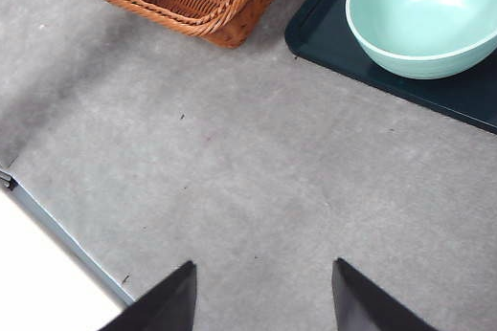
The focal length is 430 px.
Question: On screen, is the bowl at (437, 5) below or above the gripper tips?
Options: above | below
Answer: above

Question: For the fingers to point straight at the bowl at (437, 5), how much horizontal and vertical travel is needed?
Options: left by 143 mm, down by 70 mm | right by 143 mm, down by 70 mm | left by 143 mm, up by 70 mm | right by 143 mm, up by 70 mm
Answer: right by 143 mm, up by 70 mm

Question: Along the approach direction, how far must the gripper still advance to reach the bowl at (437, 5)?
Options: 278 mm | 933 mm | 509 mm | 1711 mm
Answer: 278 mm

